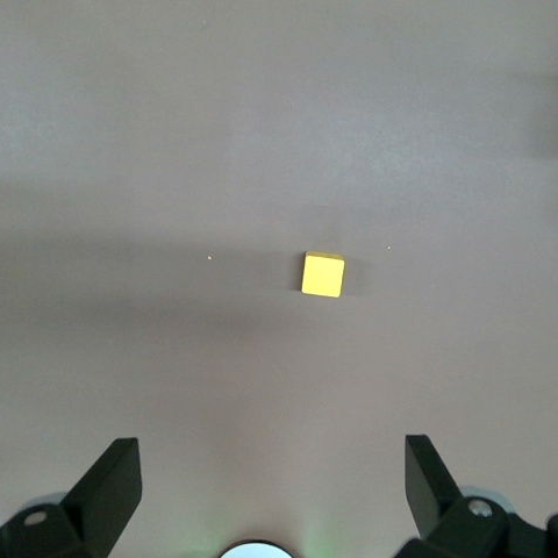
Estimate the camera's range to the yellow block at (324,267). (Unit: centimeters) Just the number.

56.6

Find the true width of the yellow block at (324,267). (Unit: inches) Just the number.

2.0

